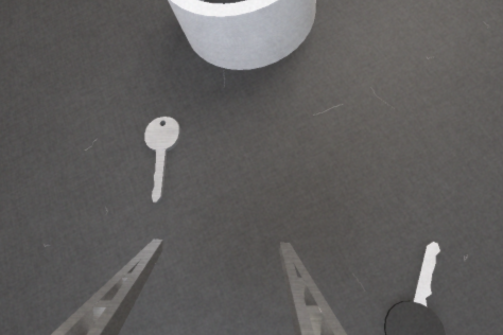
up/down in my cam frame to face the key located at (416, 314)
down
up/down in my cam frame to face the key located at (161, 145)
up
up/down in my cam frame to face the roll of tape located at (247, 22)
up
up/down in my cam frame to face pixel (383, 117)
up
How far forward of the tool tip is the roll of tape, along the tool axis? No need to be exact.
5 cm
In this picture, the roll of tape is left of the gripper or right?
right
